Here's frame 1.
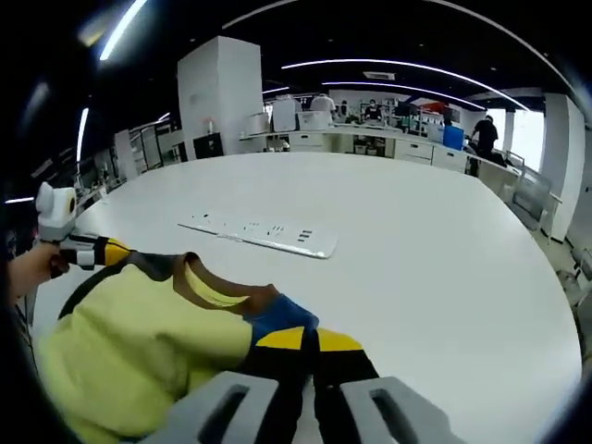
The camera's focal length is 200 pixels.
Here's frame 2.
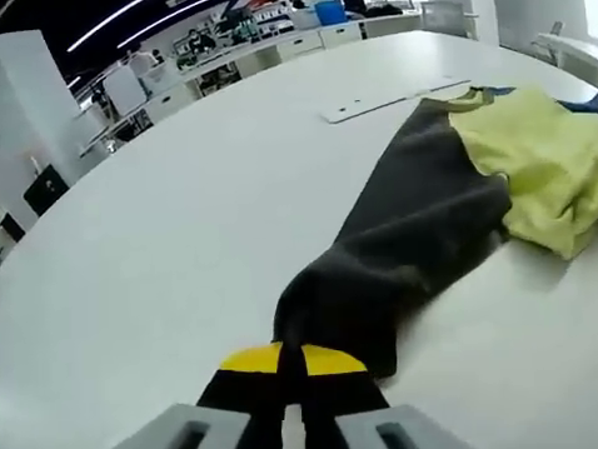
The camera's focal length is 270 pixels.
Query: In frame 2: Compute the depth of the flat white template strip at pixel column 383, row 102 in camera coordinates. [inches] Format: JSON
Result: {"estimate_in": 13}
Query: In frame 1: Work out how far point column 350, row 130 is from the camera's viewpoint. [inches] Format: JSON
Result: {"estimate_in": 79}
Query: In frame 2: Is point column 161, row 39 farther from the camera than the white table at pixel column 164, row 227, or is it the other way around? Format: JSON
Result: {"estimate": "point column 161, row 39"}
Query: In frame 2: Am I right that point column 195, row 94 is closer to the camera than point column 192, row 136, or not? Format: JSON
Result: {"estimate": false}
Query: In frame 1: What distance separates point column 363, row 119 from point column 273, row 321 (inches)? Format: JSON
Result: {"estimate_in": 215}
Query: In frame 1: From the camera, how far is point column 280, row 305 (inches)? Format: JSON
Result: {"estimate_in": 6}
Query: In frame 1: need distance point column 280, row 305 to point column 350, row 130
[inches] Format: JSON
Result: {"estimate_in": 91}
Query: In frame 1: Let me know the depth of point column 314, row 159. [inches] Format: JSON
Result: {"estimate_in": 24}
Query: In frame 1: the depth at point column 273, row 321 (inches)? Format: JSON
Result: {"estimate_in": 5}
